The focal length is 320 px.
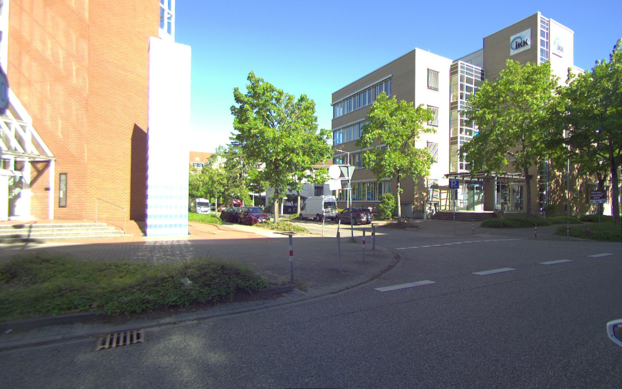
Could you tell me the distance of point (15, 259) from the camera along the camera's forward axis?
19.7ft

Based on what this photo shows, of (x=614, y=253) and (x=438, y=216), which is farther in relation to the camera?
(x=438, y=216)

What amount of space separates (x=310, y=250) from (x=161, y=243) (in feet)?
15.9

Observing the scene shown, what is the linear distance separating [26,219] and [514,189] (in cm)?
4130

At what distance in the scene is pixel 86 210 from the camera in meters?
15.9

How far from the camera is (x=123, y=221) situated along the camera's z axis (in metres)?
13.6

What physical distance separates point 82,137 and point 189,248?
35.4ft

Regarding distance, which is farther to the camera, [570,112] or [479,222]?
[479,222]

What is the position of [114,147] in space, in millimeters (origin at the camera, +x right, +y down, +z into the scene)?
(-10848, -2591, 17414)

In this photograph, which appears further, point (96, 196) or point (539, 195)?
point (539, 195)

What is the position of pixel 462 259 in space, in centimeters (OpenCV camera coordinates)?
(416, 169, 892)

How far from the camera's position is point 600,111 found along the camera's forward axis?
17.8 metres

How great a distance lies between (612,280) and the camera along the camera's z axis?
6.41 meters

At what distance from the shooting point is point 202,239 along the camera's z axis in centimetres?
1213

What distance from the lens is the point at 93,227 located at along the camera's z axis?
1350 cm

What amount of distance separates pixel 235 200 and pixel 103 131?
46149mm

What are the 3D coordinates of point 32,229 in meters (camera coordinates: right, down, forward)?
(-10.85, 1.23, 12.31)

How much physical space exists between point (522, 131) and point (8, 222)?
1213 inches

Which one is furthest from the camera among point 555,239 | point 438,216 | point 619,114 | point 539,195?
point 539,195

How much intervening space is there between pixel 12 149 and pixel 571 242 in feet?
81.9

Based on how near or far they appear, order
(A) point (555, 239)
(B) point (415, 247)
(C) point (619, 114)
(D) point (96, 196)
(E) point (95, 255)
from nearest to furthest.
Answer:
(E) point (95, 255), (B) point (415, 247), (A) point (555, 239), (D) point (96, 196), (C) point (619, 114)

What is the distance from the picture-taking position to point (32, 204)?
16687 mm

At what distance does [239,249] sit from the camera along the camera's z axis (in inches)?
391
